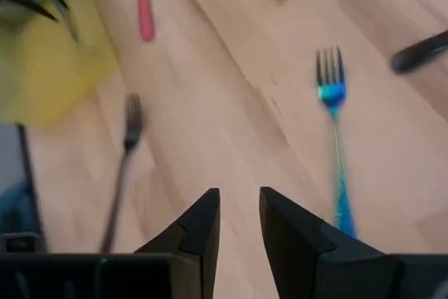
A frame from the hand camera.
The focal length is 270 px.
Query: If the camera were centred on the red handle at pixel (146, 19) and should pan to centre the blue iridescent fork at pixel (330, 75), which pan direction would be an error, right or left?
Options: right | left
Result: left
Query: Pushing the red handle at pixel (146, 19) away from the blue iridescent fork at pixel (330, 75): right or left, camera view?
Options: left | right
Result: left
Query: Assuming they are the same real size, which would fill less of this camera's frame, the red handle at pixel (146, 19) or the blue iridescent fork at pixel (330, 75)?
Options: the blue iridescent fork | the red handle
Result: the red handle
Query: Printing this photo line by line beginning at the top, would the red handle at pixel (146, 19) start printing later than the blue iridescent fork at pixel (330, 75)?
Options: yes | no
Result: no
